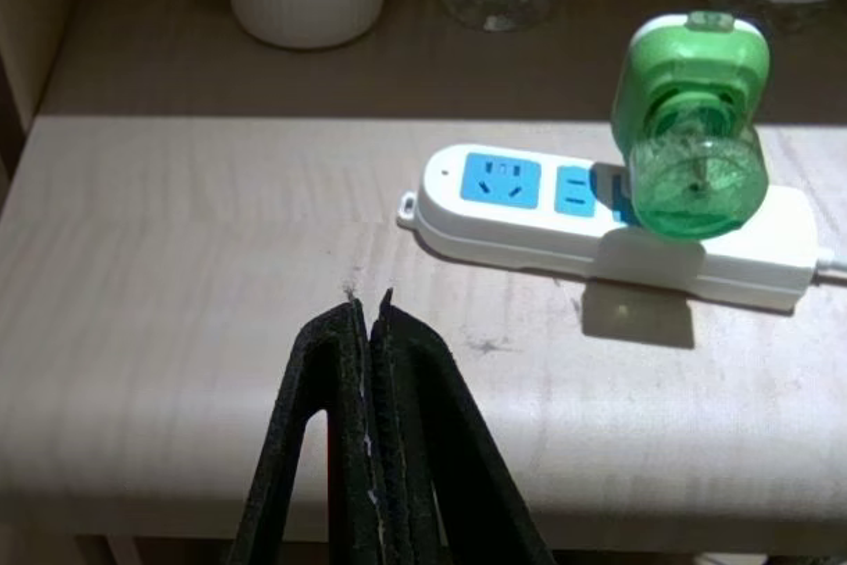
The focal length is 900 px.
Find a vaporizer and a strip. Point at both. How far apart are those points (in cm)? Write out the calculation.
Vaporizer: pixel (693, 135), depth ≈ 32.6 cm
Strip: pixel (508, 232), depth ≈ 38.9 cm
Difference in the image plane ≈ 5.9 cm
Depth difference = 38.9 - 32.6 = 6.3 cm
Straight-line distance = √(difference in the image plane² + depth difference²) = √(5.9² + 6.3²) = 8.6 cm
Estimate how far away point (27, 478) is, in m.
0.374
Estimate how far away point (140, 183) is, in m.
0.435
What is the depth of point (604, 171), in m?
0.395
